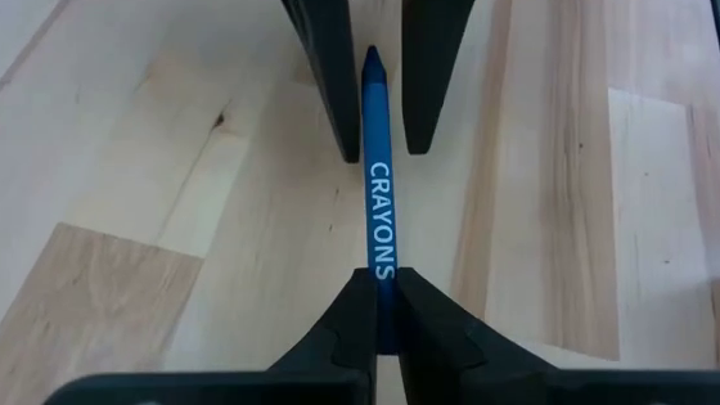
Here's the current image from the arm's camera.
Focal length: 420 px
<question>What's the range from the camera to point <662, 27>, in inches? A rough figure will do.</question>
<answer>The depth at point <662, 27> is 8 inches.</answer>
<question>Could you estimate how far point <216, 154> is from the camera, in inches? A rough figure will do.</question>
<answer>Point <216, 154> sits 6 inches from the camera.</answer>
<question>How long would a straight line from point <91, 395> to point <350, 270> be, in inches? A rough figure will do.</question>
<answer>The direct distance between point <91, 395> and point <350, 270> works out to 4 inches.</answer>
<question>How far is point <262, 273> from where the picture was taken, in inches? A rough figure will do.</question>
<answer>The distance between the lens and point <262, 273> is 5 inches.</answer>
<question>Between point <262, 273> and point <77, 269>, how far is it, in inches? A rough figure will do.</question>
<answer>The distance of point <77, 269> from point <262, 273> is about 2 inches.</answer>
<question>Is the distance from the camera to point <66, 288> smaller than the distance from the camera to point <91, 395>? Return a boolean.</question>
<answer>false</answer>
